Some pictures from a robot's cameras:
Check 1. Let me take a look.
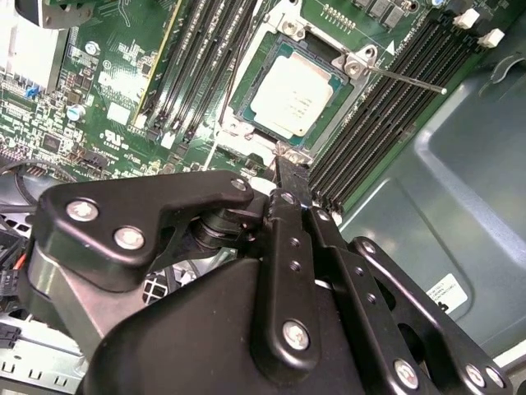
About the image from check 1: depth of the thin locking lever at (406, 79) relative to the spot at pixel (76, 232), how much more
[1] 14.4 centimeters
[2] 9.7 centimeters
2
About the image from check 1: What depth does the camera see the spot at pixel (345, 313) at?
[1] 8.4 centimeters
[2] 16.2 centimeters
1
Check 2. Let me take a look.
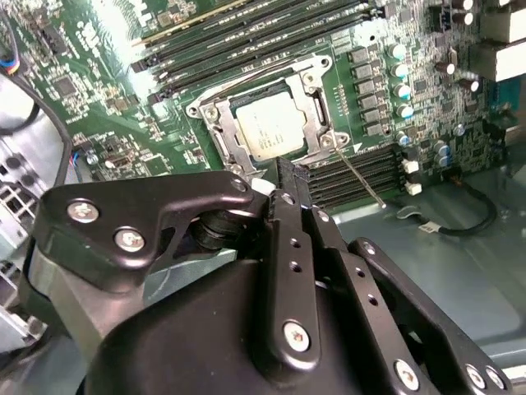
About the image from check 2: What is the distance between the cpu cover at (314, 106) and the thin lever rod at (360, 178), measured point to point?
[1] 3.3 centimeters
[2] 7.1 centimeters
2
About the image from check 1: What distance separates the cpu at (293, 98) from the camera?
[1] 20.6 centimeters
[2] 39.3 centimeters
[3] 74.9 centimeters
1
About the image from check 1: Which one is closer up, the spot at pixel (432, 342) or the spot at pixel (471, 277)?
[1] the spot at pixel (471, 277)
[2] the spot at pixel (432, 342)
2
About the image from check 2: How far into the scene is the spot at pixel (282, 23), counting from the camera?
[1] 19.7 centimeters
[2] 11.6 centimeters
1
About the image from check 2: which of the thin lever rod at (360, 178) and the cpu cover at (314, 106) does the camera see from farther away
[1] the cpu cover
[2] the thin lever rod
2
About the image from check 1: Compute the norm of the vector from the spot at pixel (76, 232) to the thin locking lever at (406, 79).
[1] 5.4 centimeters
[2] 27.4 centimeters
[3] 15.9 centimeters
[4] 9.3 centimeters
3
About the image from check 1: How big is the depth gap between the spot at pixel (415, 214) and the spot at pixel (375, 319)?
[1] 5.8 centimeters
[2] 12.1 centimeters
2
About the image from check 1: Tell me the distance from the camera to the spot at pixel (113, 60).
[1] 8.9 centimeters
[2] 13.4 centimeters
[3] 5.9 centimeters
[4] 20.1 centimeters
4
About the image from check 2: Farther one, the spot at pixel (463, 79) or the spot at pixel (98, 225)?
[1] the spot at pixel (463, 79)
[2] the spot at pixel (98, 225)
1
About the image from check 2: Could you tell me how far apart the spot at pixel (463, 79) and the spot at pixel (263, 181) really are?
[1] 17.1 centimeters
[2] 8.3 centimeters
1
